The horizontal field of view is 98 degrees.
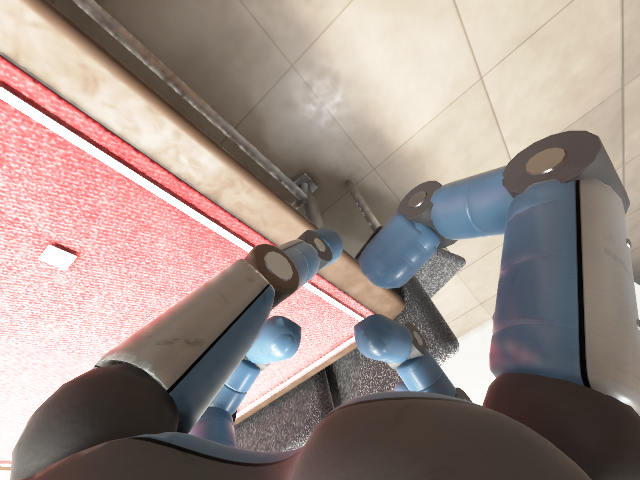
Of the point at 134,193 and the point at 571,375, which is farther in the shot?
the point at 134,193

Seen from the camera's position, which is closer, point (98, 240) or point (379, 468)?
point (379, 468)

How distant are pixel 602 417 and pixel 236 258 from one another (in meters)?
0.500

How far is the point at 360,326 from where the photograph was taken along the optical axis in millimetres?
141

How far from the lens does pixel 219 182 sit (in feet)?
1.373

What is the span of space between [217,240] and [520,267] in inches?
18.24

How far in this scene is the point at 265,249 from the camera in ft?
0.337

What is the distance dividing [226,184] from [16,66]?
0.783 ft

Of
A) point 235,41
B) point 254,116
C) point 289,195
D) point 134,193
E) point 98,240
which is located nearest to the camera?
point 134,193

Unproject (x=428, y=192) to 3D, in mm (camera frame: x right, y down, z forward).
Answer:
(41, -18, 106)

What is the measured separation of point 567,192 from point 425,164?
140.3cm

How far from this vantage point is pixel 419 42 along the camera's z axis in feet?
3.353

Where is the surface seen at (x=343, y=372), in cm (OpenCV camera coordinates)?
(7.3, 40.9, 86.6)

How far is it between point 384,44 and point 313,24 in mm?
264

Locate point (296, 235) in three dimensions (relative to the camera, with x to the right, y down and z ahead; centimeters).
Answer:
(-4.3, -0.8, 51.0)

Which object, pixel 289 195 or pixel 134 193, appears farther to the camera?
pixel 289 195

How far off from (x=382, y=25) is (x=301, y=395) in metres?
1.245

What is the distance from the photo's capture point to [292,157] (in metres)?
1.186

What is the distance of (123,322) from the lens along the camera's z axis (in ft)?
1.772

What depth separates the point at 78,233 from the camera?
1.353 feet

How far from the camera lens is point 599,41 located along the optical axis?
1159 mm

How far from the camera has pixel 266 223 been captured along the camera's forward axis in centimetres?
48.0

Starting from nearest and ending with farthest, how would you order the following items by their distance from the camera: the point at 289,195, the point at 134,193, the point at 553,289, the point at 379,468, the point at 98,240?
the point at 379,468 → the point at 553,289 → the point at 134,193 → the point at 98,240 → the point at 289,195
